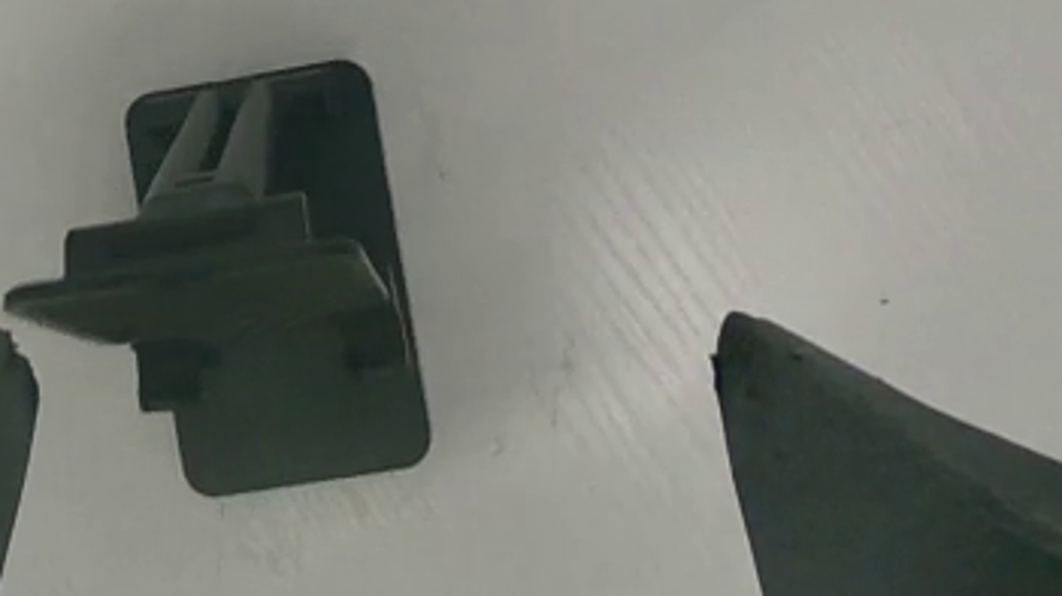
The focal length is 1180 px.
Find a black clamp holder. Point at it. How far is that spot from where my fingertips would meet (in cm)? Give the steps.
Where the fingertips would meet: at (374, 346), depth ≈ 14.9 cm
Black clamp holder: at (249, 282), depth ≈ 23.0 cm
Ahead = object depth − fingertip depth = 23.0 − 14.9 = 8.1 cm
Right of the fingertips ≈ -2.5 cm
Down from the fingertips ≈ -0.3 cm
Straight-line distance = √(ahead² + right² + down²) = √(8.1² + (-2.5)² + (-0.3)²) = 8.5 cm
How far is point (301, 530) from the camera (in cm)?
33.8
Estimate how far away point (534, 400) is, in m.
0.333
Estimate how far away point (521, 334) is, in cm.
33.4
